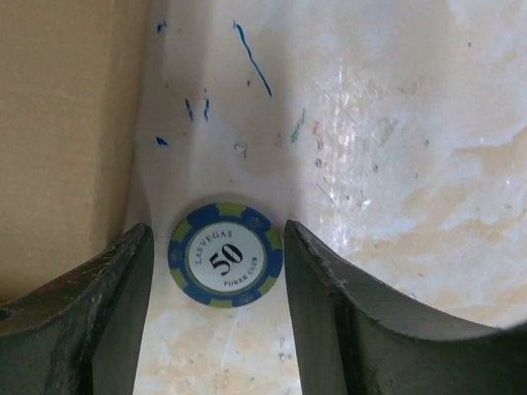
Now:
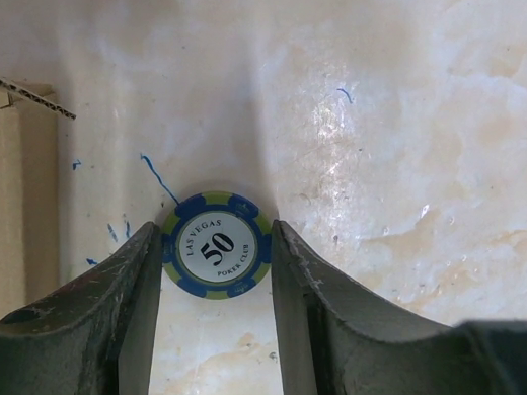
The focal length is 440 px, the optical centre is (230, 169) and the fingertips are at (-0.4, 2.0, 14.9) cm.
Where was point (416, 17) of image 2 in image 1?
out of view
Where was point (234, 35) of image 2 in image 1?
out of view
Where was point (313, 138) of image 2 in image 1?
[422, 25]
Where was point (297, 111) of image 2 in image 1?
out of view
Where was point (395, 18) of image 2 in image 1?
out of view
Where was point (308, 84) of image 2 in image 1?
out of view
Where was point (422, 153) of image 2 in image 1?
out of view
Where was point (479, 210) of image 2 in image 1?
out of view
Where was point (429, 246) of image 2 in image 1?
[523, 164]
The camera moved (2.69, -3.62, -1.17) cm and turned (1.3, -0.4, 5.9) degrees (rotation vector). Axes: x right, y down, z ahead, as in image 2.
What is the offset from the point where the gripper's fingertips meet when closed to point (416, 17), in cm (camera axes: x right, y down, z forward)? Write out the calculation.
Same point in image 1: out of view, so can't triangulate
Depth by eye ≈ 13.5 cm
Right of the camera = (x - centre x) * depth / focal length = (416 - 230) * 13.5 / 440 = 5.7 cm
Down from the camera = (y - centre y) * depth / focal length = (17 - 169) * 13.5 / 440 = -4.7 cm
From the fingertips = (right, down, depth) - fingertips = (5.7, -4.7, 13.5) - (-0.4, 2.0, 14.9) = (6.1, -6.7, -1.4) cm
Between the fingers? no
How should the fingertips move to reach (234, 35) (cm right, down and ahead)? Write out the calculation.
Same point in image 1: out of view, so can't triangulate
Depth by eye ≈ 13.5 cm
Right of the camera = (x - centre x) * depth / focal length = (234 - 230) * 13.5 / 440 = 0.1 cm
Down from the camera = (y - centre y) * depth / focal length = (35 - 169) * 13.5 / 440 = -4.1 cm
From the fingertips = (right, down, depth) - fingertips = (0.1, -4.1, 13.5) - (-0.4, 2.0, 14.9) = (0.5, -6.1, -1.4) cm
Between the fingers? no
